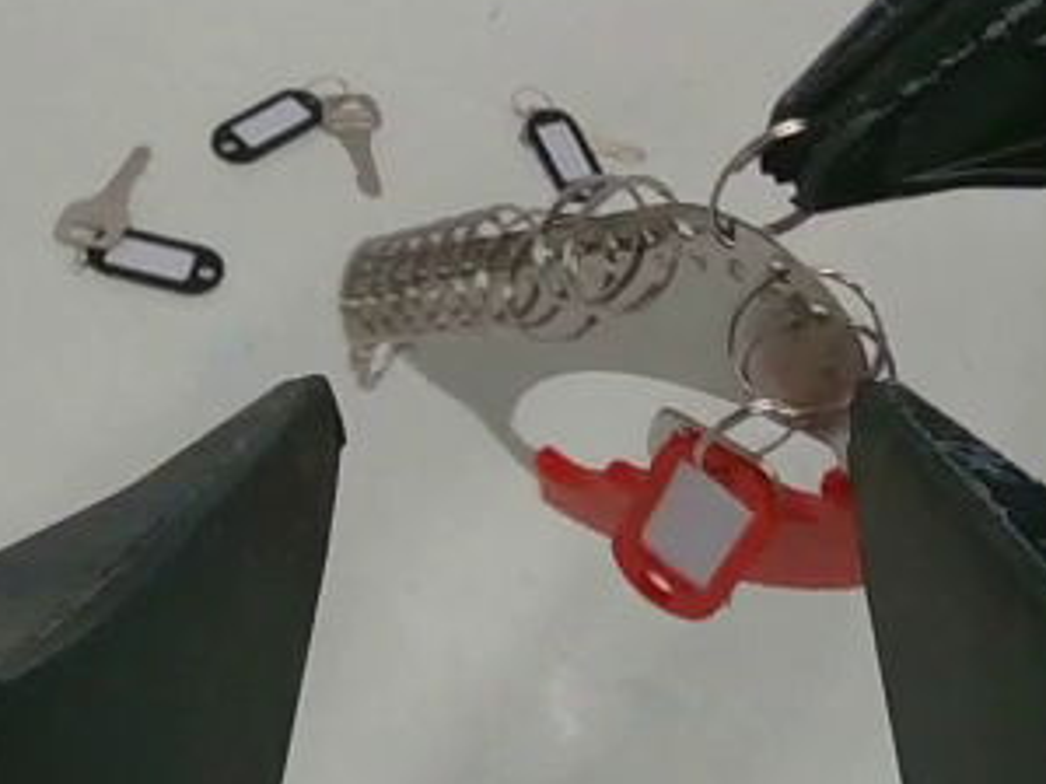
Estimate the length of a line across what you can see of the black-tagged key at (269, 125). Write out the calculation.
Physical span ≈ 4.7 cm
Endpoints: (219, 152), (321, 98)
Span in pixels = √((321 - 219)² + (152 - 98)²) = 115 px
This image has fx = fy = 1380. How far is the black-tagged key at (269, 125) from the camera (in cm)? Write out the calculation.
Depth = focal length × physical span / span in pixels = 1380 × 4.7 / 115 = 56.4 cm
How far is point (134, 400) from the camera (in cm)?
46.1
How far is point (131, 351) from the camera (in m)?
0.472
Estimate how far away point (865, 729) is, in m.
0.453
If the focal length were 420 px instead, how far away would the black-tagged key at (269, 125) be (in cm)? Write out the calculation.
Depth = focal length × physical span / span in pixels = 420 × 4.7 / 115 = 17.2 cm
